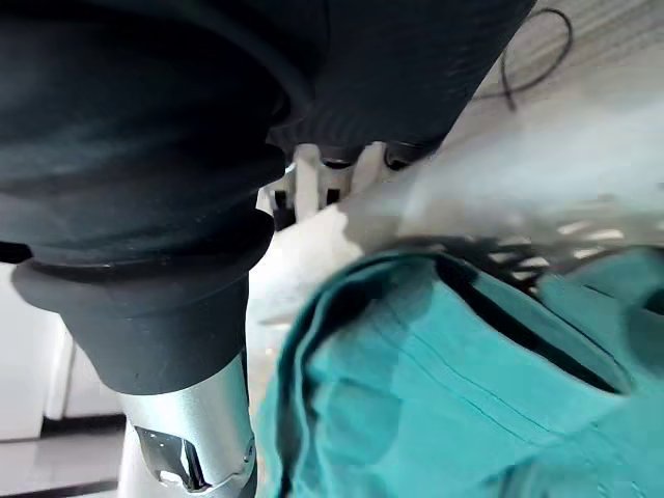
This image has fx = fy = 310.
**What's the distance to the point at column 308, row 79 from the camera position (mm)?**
roughly 67 millimetres

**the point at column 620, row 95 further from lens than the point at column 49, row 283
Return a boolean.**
true

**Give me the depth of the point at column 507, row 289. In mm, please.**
roughly 108 millimetres

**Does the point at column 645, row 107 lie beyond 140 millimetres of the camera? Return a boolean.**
false

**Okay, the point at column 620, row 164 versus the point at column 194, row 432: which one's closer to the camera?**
the point at column 194, row 432

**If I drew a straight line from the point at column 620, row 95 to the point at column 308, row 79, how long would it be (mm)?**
roughly 92 millimetres

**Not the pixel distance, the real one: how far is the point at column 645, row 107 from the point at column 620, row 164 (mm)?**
roughly 16 millimetres

